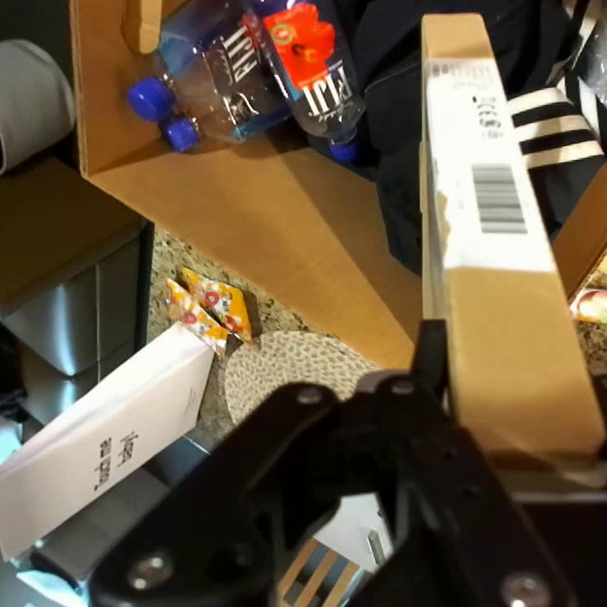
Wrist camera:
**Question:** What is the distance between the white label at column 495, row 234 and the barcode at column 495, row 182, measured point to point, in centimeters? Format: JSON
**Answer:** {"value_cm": 2.2}

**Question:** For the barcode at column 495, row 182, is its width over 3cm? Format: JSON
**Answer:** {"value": false}

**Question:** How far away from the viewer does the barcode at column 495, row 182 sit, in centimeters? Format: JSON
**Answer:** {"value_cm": 17.6}

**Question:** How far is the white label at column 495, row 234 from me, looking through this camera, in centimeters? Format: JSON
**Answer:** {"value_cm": 16.2}

